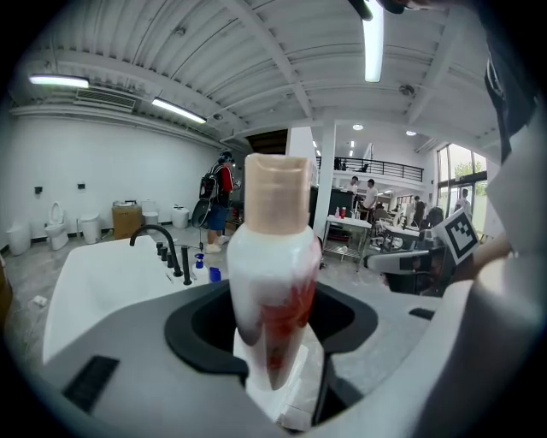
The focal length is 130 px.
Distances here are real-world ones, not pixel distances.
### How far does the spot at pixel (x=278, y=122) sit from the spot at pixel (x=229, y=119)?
The estimated distance from the spot at pixel (x=278, y=122) to the spot at pixel (x=229, y=119) is 1134 millimeters.

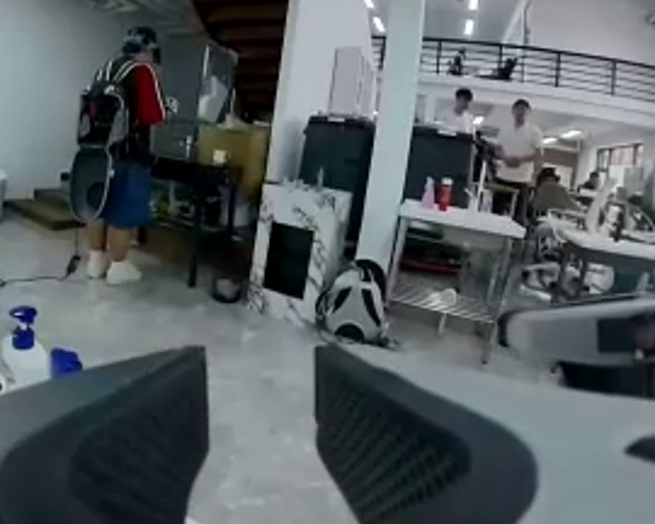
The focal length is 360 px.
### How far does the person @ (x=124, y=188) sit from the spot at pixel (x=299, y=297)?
The estimated distance from the person @ (x=124, y=188) to the spot at pixel (x=299, y=297) is 1228 millimeters.

